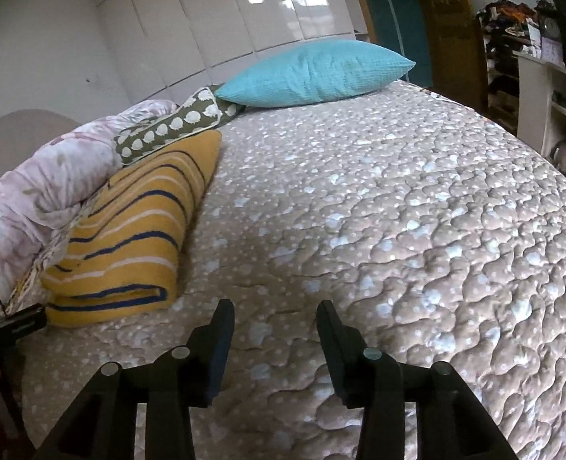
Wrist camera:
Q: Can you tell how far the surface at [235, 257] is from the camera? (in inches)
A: 7.3 inches
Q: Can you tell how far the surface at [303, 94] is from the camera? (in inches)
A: 18.1 inches
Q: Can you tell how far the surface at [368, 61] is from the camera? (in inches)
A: 14.8 inches
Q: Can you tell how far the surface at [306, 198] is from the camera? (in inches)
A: 8.6 inches
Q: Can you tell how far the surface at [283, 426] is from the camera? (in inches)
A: 3.5 inches
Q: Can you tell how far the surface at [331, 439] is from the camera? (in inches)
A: 3.0 inches
